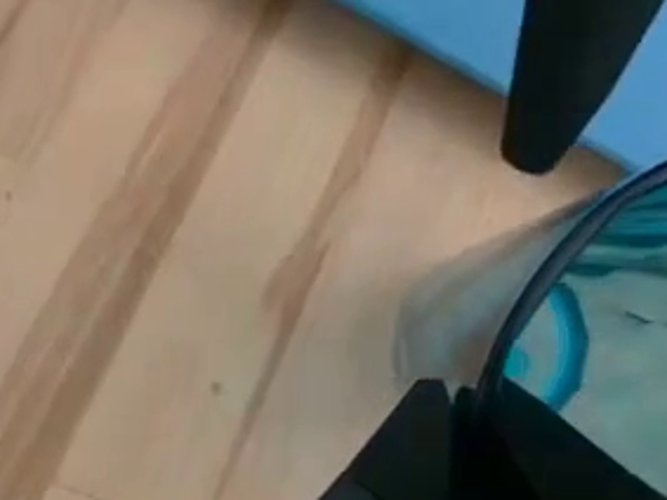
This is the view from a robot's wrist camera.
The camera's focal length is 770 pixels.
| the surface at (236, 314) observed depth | 23.9 centimeters |
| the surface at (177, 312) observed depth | 23.4 centimeters |
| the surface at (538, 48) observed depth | 9.8 centimeters |
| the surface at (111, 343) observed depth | 22.6 centimeters |
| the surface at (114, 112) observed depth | 24.1 centimeters |
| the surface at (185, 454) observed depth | 22.5 centimeters |
